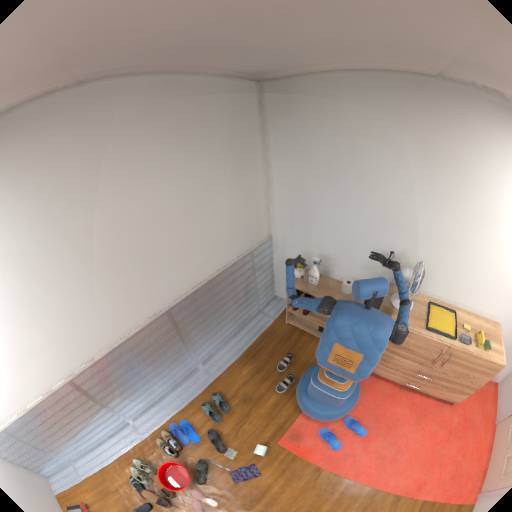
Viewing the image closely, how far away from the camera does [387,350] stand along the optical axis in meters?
1.335

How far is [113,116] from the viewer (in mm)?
758

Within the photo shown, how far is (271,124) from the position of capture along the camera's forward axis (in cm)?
160.6

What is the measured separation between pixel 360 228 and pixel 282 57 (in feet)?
4.633

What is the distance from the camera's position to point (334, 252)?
185.5 centimetres

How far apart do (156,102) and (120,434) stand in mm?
2744

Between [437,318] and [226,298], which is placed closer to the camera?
[437,318]

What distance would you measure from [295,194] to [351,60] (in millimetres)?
1258

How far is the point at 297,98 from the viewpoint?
132.8 centimetres

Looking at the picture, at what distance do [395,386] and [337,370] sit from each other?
1.104 m

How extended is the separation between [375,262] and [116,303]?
202.2 centimetres

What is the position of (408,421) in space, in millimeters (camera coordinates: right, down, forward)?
(1374, 1491, 1078)

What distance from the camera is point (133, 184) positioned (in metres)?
1.011

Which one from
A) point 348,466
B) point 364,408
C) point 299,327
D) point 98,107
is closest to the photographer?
point 98,107

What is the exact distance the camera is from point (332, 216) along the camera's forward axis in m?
1.697

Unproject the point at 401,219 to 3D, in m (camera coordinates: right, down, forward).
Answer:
(1.104, -0.277, 1.294)

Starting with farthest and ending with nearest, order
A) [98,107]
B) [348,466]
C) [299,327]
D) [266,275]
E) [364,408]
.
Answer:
[266,275]
[299,327]
[364,408]
[348,466]
[98,107]

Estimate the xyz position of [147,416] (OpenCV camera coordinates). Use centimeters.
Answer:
(-104.5, 154.5, 138.7)

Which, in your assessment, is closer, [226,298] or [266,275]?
[226,298]

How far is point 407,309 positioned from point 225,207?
1.550 meters

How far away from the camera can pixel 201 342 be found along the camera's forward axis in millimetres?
1867

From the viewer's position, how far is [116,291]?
43.23 inches

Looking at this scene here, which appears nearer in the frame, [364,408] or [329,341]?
[329,341]
